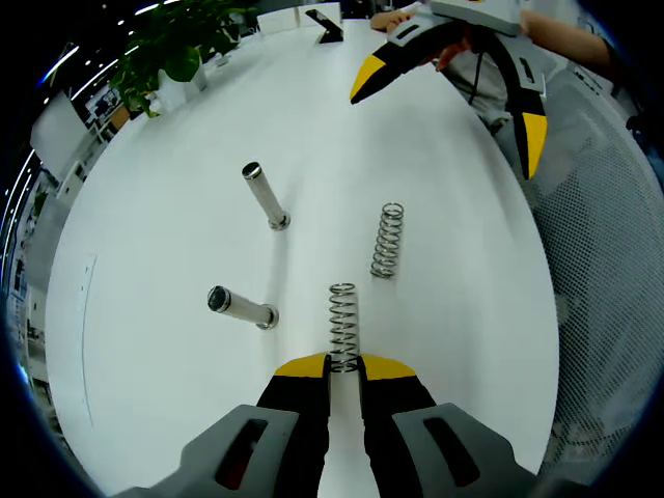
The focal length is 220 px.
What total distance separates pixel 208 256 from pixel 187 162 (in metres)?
0.163

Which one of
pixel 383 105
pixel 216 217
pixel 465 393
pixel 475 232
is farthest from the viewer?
pixel 383 105

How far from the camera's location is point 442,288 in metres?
0.138

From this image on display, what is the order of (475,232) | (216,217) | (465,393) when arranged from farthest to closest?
(216,217)
(475,232)
(465,393)

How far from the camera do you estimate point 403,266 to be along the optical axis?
147 mm

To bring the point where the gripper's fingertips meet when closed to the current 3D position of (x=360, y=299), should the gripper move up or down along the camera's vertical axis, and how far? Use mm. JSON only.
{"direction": "up", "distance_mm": 29}

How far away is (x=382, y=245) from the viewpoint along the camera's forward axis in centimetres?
14.9

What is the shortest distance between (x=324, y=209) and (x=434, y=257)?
0.091 m

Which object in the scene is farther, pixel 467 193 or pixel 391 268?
pixel 467 193

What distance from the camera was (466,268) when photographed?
0.466 feet

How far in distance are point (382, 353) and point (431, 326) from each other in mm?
36

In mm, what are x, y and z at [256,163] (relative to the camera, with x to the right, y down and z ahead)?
(-50, -53, 116)

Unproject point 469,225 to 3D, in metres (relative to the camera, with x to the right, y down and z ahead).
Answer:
(0.103, -0.022, 0.156)

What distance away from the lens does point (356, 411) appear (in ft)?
0.361

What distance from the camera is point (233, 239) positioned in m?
0.165

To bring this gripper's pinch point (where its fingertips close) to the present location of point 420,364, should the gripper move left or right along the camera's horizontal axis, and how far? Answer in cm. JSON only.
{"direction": "right", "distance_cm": 4.6}

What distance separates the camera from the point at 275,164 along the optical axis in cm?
19.6

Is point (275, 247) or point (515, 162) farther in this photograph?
point (515, 162)

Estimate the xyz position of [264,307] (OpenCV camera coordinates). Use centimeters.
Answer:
(-4.8, 3.4, 12.7)

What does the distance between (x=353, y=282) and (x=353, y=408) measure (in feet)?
0.271

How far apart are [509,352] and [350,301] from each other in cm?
12.6

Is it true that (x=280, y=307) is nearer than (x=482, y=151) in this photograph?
Yes

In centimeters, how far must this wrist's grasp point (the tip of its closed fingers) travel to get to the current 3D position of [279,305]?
5.7

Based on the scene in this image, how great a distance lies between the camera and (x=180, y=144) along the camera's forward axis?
0.246 metres

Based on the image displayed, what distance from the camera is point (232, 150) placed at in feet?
0.704

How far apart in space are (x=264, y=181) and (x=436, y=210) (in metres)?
0.129

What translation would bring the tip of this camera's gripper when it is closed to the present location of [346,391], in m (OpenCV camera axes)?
(-0.001, 0.026, 0.000)
